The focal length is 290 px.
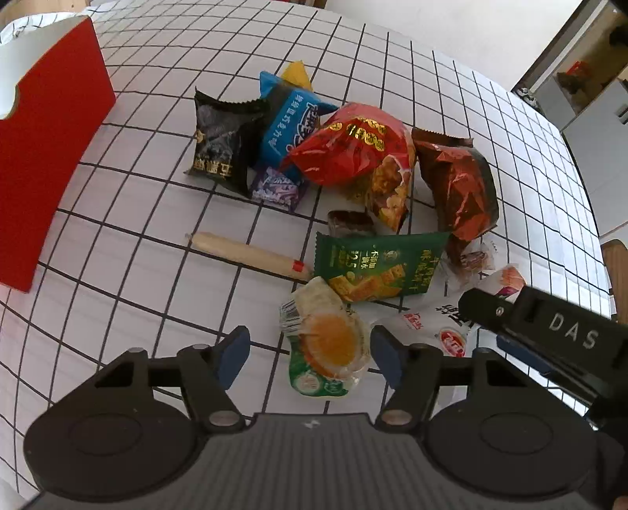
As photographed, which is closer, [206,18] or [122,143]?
[122,143]

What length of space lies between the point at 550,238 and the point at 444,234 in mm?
226

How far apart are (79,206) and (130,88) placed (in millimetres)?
144

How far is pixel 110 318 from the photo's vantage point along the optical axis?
0.16 metres

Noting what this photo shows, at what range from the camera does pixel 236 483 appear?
0.04 meters

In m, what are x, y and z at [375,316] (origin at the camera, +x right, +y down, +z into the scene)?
(0.044, 0.038, 0.195)

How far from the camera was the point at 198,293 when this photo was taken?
179mm

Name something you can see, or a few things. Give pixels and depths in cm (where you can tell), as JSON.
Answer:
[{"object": "brown-red bag", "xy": [459, 188], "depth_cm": 18.3}, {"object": "open red box", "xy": [51, 157]}, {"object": "red bag", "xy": [353, 149], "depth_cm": 16.9}, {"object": "checked tablecloth", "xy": [130, 243], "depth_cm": 17.9}, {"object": "sausage stick", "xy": [247, 255], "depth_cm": 18.7}, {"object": "green packet", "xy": [377, 267], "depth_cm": 16.9}]

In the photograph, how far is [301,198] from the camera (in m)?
0.20

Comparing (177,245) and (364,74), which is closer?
(177,245)

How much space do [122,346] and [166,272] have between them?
0.195 ft

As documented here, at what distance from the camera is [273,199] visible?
200 mm

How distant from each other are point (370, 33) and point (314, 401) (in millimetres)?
459

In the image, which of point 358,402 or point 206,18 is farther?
point 206,18

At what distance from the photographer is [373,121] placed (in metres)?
0.17

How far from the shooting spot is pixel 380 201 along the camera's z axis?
17.6 centimetres

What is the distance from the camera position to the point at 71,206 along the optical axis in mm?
177

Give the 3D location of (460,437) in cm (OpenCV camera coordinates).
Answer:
(3.2, 3.7, 4.8)
